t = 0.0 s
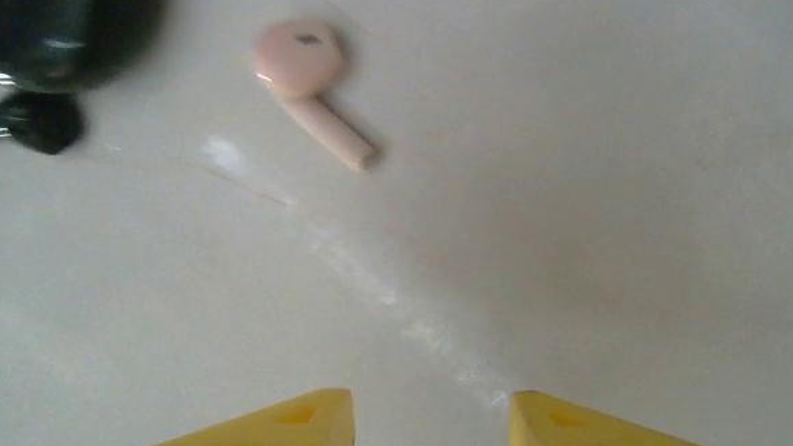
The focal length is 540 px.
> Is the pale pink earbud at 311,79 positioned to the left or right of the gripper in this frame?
left
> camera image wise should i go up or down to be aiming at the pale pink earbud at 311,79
up
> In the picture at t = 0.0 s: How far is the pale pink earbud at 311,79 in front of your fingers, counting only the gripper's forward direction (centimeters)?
4.2
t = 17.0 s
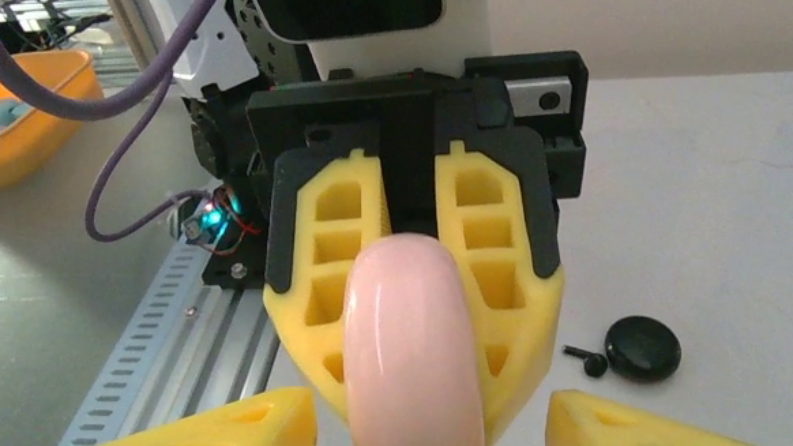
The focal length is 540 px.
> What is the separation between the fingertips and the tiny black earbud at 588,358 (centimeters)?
30.1
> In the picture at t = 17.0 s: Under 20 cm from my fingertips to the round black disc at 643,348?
no
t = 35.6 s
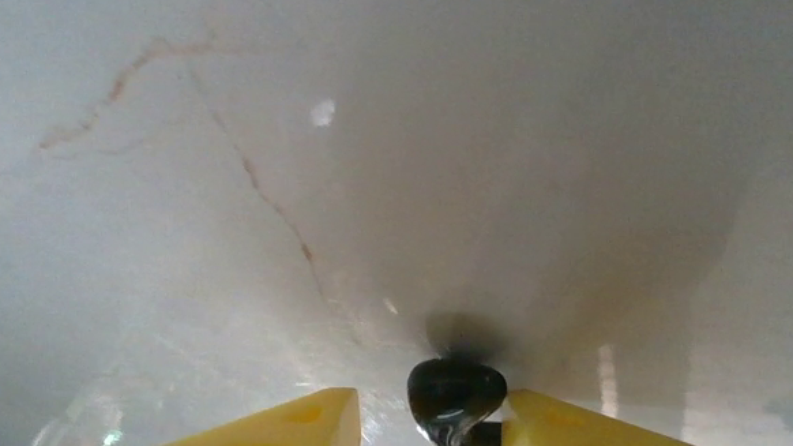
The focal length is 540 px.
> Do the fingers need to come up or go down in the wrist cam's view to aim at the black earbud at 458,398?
up
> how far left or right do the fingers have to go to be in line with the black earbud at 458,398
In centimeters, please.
right: 0.4
